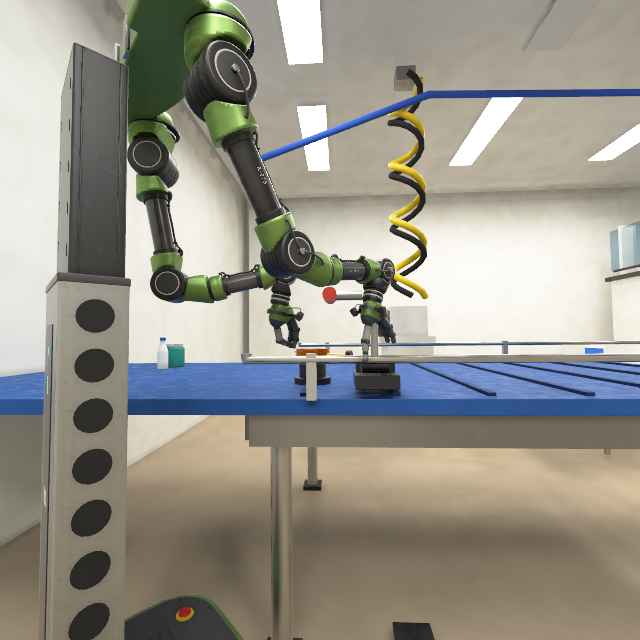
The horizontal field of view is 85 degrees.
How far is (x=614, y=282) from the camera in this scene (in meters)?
5.184

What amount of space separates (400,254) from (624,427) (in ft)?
17.003

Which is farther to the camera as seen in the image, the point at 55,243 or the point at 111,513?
the point at 55,243

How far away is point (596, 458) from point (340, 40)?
4033 millimetres

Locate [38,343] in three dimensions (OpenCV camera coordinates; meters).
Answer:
(-1.603, 0.134, 1.989)

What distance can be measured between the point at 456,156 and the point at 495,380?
4.218 metres

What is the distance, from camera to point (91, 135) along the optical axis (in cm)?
67.5

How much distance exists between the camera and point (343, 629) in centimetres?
124.0

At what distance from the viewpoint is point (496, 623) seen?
125.8 centimetres

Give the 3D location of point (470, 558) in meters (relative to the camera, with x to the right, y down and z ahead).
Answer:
(0.699, 1.108, 1.623)

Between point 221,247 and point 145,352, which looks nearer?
point 145,352

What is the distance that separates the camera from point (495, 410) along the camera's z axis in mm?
1038

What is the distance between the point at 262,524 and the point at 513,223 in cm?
602.3

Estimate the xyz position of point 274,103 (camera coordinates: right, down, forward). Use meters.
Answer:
(-0.472, -2.248, 3.626)

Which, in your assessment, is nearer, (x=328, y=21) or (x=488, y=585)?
(x=488, y=585)

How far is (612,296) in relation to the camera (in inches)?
205.72

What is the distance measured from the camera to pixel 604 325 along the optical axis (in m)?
5.753

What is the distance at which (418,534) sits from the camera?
1821mm

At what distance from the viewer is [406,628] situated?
1206mm

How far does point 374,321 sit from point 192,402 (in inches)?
24.24

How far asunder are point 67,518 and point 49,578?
10.7cm

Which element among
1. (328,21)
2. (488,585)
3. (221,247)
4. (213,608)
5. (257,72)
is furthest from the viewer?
(221,247)

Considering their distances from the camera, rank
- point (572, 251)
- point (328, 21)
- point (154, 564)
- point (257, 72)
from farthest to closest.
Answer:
point (572, 251)
point (257, 72)
point (328, 21)
point (154, 564)
